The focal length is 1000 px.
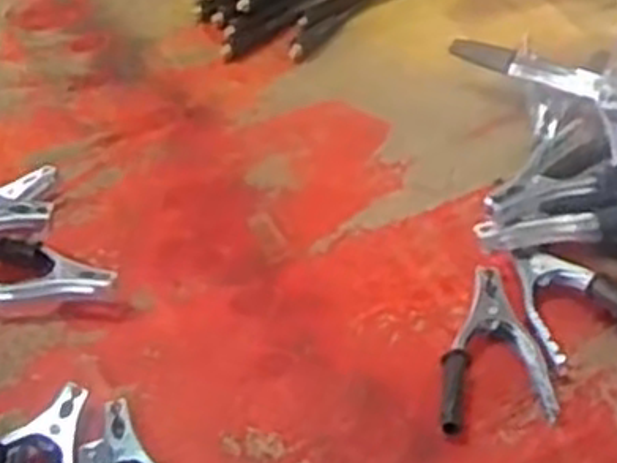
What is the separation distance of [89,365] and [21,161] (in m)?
0.257

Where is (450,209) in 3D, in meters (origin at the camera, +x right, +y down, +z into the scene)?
(0.122, -0.019, 0.884)

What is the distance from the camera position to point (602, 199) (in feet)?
2.675

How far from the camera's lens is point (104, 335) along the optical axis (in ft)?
2.565

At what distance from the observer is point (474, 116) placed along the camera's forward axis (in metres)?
0.972

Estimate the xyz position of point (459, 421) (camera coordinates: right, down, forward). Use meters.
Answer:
(0.105, 0.133, 0.710)

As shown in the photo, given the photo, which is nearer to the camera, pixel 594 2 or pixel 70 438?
pixel 70 438

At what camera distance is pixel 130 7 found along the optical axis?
1109 millimetres

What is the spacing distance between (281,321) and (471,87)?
13.70 inches

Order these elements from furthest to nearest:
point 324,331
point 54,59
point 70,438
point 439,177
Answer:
point 54,59
point 439,177
point 324,331
point 70,438

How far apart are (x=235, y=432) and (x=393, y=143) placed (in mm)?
353

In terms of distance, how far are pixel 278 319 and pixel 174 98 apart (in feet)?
1.010

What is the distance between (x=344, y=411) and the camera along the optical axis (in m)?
0.730

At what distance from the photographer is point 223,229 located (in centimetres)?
86.4

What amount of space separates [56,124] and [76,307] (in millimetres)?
245

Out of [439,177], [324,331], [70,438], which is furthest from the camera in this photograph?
[439,177]

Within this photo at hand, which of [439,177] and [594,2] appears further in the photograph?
[594,2]

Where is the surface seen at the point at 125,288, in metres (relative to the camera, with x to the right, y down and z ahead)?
(-0.149, 0.046, 0.808)

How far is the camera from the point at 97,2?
1125 mm

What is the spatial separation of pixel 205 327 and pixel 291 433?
118mm

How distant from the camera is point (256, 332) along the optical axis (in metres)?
0.779

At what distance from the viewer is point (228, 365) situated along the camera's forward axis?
2.489 feet

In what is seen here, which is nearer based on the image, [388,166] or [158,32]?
[388,166]
